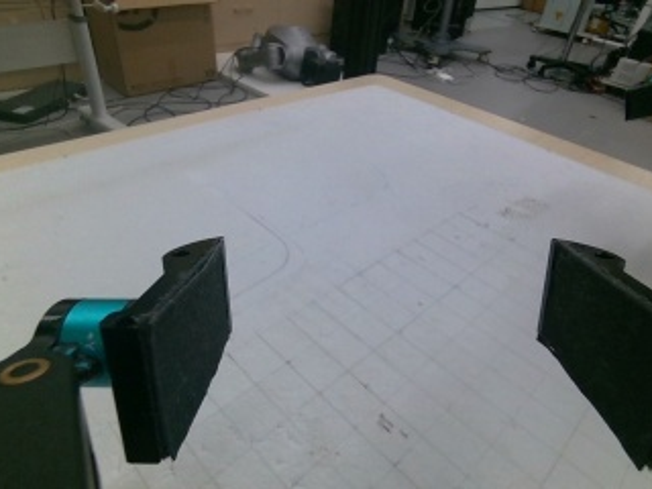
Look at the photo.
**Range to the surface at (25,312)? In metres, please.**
approx. 0.240 metres

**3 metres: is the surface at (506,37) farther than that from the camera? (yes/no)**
yes

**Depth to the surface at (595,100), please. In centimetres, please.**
approx. 275.6 centimetres

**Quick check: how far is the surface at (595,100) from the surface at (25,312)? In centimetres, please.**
approx. 329.3 centimetres

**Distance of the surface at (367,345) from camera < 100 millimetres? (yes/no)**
no

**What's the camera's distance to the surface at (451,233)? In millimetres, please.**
approx. 331 millimetres

